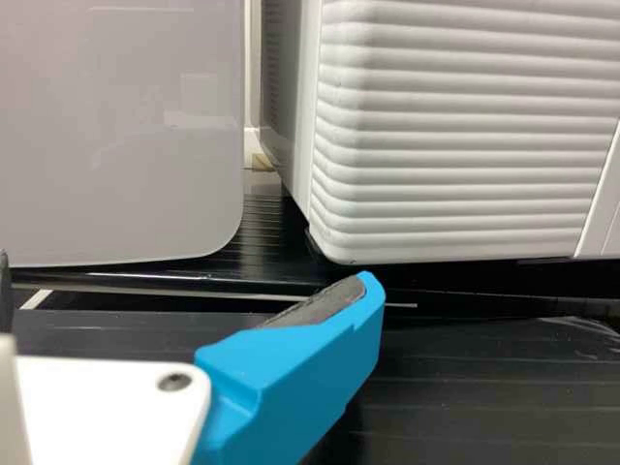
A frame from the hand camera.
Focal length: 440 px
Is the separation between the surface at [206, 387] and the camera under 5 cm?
no
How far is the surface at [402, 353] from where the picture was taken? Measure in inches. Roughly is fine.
I'd estimate 10 in.
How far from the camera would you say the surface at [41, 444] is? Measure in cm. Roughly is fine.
Roughly 6 cm.
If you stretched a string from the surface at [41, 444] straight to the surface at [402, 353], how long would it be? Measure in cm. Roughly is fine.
22 cm or so.
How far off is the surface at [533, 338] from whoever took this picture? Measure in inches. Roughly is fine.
Around 11 in.
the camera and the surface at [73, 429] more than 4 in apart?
no
